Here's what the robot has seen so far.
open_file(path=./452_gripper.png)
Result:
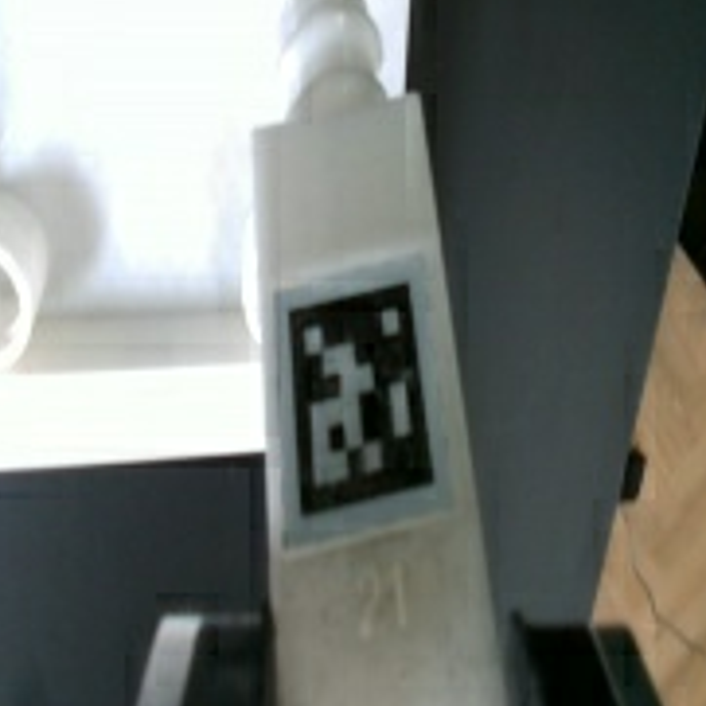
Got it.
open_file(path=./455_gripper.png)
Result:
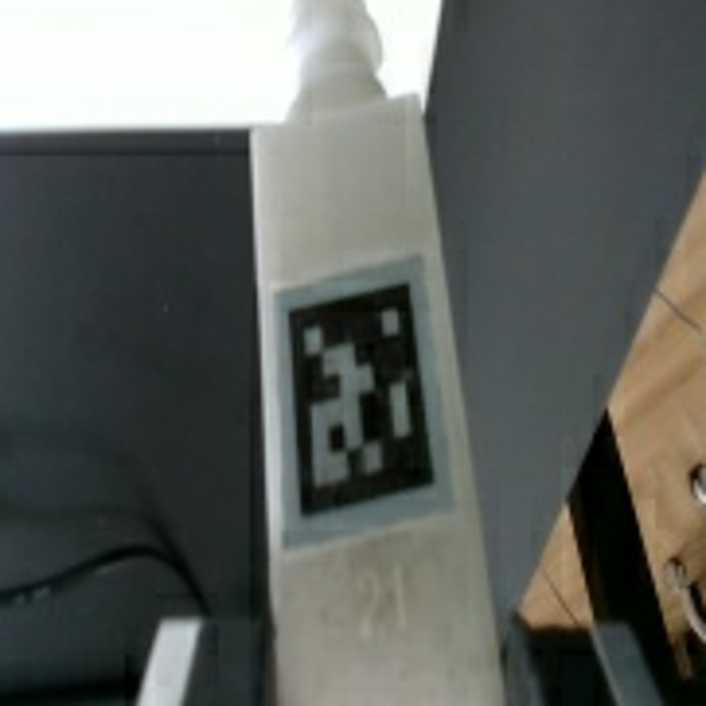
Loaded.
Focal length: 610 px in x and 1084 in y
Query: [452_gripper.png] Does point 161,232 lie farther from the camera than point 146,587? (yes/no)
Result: no
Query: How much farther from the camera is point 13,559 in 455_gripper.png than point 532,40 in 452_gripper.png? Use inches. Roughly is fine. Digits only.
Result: 3
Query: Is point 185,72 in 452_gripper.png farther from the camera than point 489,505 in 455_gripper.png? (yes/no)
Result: no
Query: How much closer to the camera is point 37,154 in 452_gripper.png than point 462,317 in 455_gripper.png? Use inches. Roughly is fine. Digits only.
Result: 2
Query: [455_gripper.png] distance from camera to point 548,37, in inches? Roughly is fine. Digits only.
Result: 9
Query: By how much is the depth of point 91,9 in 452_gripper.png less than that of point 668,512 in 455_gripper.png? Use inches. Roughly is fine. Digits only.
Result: 70
